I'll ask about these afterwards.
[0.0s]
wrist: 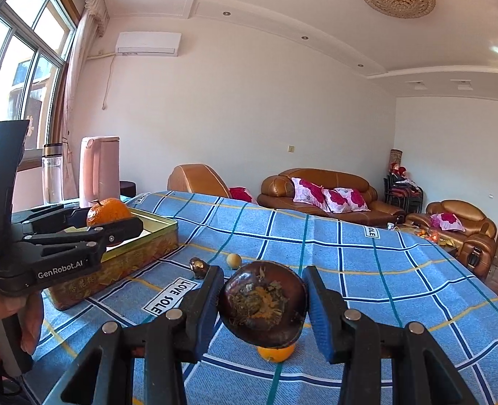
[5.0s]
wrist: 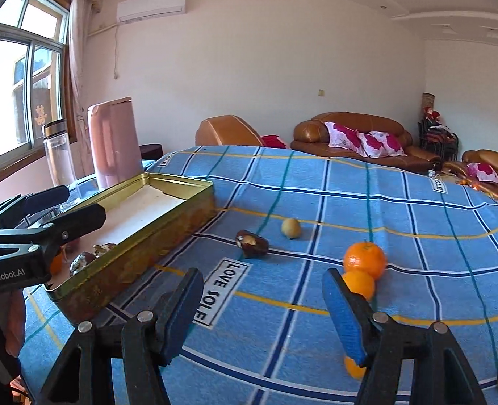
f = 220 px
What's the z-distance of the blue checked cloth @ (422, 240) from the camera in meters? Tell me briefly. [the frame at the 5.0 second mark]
Around 0.25 m.
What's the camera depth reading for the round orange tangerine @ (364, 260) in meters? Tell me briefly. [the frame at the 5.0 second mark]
It's roughly 0.20 m from the lens.
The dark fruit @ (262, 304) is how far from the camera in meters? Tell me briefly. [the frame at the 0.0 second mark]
Roughly 0.09 m from the viewpoint.
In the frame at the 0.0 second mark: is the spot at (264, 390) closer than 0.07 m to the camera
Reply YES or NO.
NO
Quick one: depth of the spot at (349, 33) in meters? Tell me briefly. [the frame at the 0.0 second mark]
Approximately 2.18 m.
